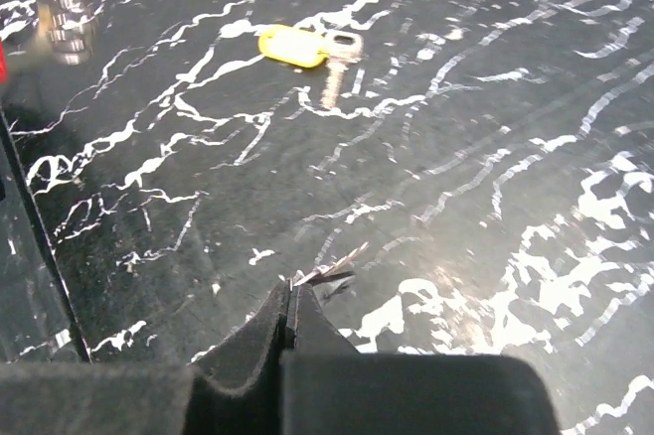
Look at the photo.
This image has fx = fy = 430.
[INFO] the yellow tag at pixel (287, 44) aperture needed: 0.023 m.
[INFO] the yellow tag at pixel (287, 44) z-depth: 0.281 m.
